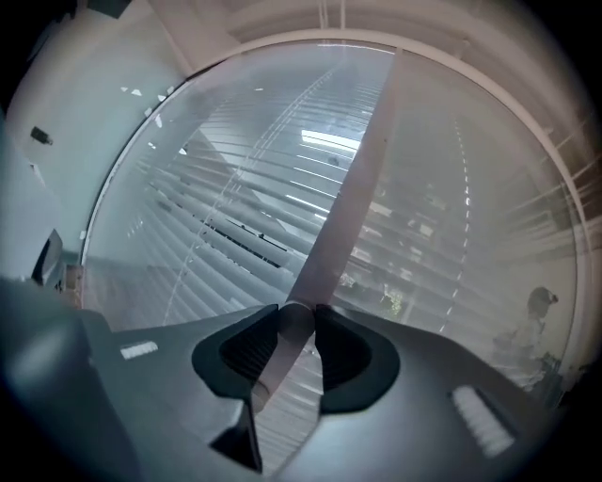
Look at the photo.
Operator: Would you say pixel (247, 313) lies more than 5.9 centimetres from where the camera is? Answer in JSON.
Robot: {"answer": true}
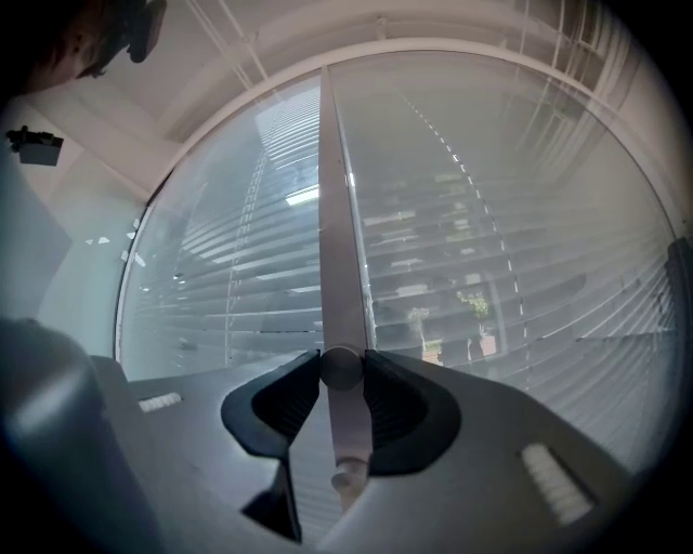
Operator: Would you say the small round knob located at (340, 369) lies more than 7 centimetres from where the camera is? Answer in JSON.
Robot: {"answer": true}
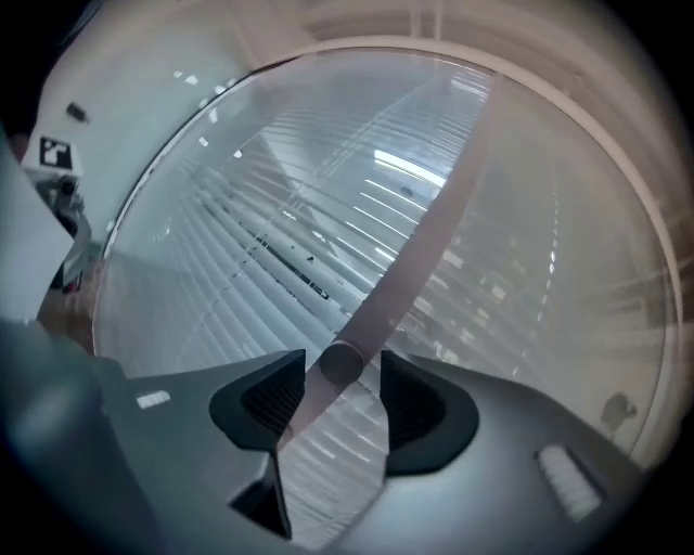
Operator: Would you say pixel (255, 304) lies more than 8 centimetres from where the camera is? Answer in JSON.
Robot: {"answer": true}
